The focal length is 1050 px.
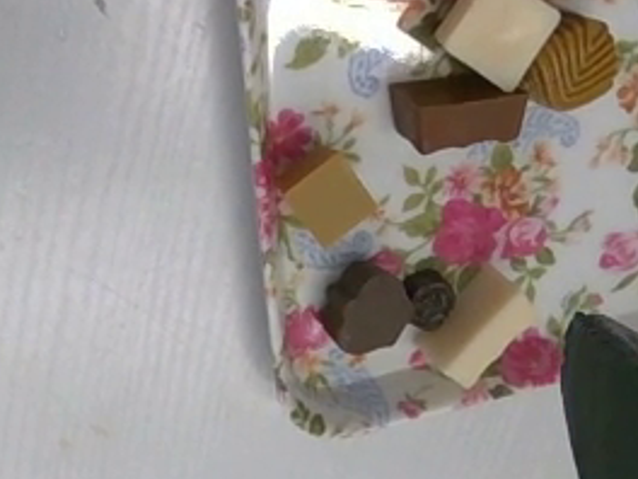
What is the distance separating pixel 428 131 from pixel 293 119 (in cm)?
3.9

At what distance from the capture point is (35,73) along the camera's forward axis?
0.28m

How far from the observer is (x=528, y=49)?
0.30m

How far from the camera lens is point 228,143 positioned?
0.997 ft

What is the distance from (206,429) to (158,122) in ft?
0.34

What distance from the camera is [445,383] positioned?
0.35m

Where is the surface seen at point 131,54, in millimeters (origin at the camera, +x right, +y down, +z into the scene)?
(-52, -51, 285)

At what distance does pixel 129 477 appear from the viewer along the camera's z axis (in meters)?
0.33

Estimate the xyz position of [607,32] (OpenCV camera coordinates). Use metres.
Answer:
(0.085, -0.061, 0.313)

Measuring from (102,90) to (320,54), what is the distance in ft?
0.21

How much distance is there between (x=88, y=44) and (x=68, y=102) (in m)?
0.02

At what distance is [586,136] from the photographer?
34.4cm

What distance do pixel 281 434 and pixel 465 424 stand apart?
0.07m

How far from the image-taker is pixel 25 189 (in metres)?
0.29

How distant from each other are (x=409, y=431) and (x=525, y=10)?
5.87 inches

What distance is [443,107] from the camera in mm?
300

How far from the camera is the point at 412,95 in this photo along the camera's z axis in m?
0.30

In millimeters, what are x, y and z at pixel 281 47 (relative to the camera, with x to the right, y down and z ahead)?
(-11, -55, 297)
